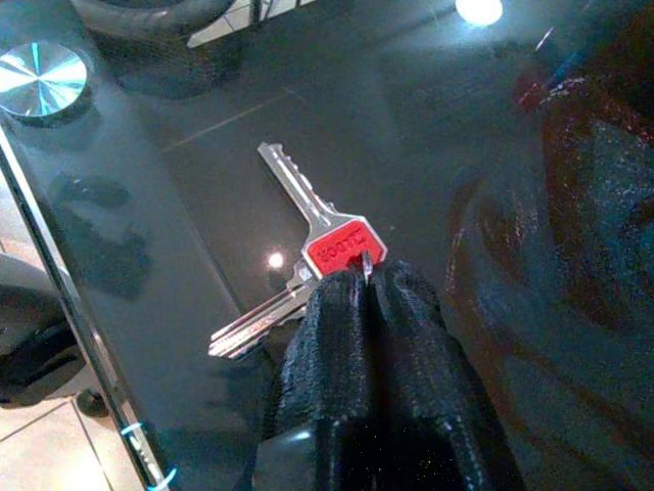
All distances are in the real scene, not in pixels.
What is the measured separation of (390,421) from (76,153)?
134mm

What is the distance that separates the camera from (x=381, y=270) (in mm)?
94

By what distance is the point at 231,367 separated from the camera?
0.118 meters

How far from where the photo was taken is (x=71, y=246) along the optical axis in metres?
0.129

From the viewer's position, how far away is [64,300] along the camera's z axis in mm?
123

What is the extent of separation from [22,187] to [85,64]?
4.9cm

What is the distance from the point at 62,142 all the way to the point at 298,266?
0.092 meters

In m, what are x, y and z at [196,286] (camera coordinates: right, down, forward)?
(-0.040, 0.014, 0.127)

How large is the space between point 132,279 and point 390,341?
0.091 metres

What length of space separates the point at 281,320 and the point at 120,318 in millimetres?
48

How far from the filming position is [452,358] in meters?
0.067

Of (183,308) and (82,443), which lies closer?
(183,308)

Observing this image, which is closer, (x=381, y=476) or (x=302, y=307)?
(x=381, y=476)

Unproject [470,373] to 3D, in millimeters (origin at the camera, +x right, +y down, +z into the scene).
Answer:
(24, 22, 68)

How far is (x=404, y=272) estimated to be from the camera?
0.093 metres

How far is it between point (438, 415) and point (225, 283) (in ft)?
0.304

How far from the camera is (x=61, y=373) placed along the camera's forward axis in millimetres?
398

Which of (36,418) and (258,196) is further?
(36,418)

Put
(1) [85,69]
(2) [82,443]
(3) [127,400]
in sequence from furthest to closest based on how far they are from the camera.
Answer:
(2) [82,443] > (1) [85,69] > (3) [127,400]

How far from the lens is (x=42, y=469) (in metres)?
0.708

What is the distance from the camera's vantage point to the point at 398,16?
0.213 meters

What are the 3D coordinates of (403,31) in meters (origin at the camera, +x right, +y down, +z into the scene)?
(0.039, -0.106, 0.210)

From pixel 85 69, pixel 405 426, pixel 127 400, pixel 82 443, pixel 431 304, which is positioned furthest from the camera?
pixel 82 443
